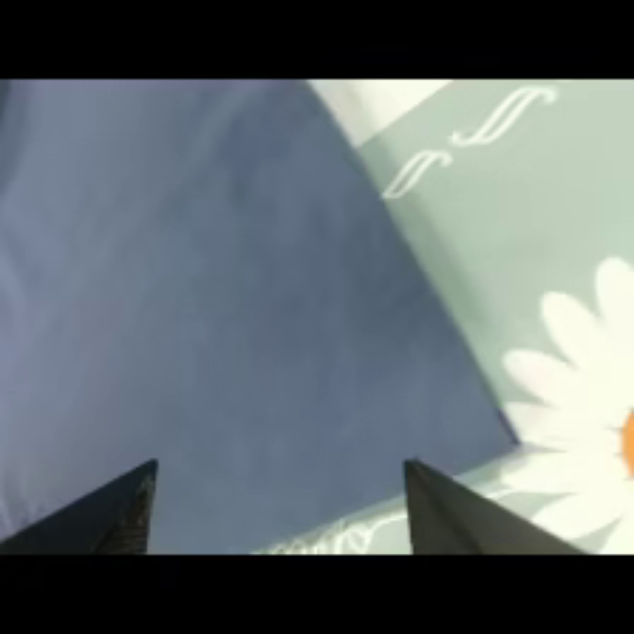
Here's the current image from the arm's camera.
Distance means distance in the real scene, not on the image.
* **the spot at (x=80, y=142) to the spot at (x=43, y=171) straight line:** 34 mm
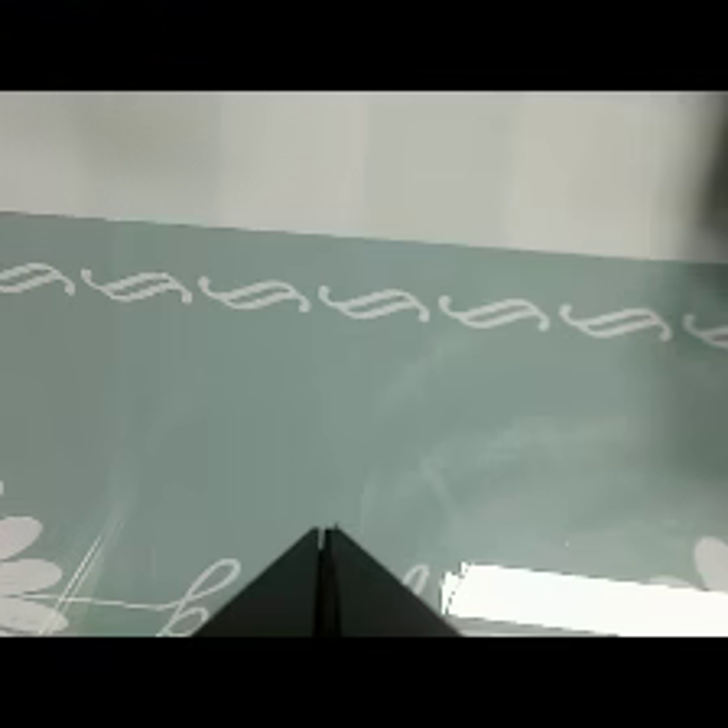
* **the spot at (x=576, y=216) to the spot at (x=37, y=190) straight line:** 160 mm
